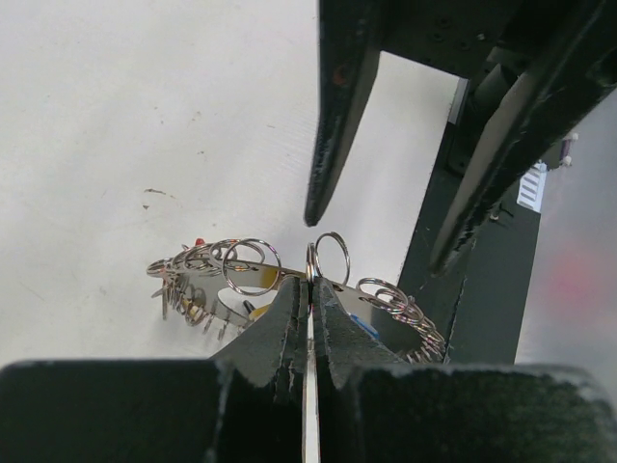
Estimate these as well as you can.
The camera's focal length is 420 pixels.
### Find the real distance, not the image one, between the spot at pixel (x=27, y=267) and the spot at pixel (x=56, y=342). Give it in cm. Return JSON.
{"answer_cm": 6.6}

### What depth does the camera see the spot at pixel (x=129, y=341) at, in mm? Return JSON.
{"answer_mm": 329}

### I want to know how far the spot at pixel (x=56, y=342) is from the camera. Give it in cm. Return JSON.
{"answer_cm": 31.9}

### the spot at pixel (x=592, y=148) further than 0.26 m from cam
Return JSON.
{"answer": true}

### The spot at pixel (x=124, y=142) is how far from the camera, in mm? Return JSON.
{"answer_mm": 382}

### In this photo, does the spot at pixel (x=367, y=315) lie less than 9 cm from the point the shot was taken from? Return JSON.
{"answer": false}

